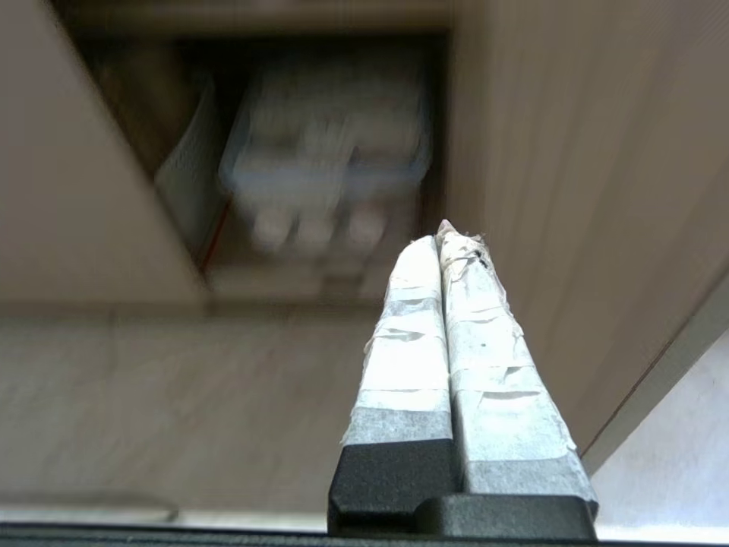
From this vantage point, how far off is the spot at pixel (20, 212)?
723 mm
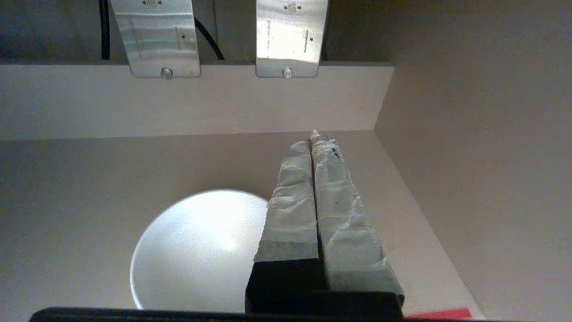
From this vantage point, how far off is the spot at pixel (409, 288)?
262 mm
